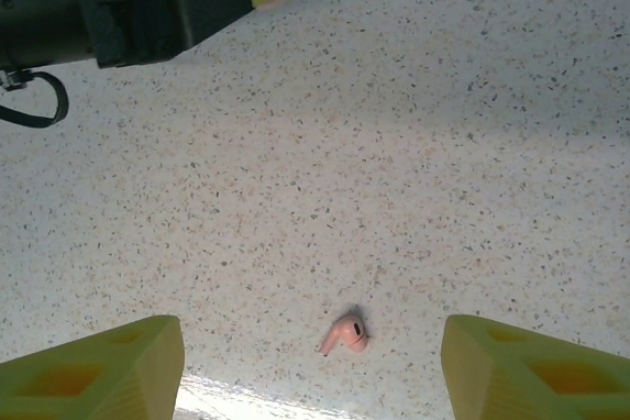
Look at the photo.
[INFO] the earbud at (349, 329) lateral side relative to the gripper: Right
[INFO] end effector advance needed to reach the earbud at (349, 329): 12.2 cm
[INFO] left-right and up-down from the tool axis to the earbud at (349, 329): Right by 2.4 cm / down by 12.3 cm
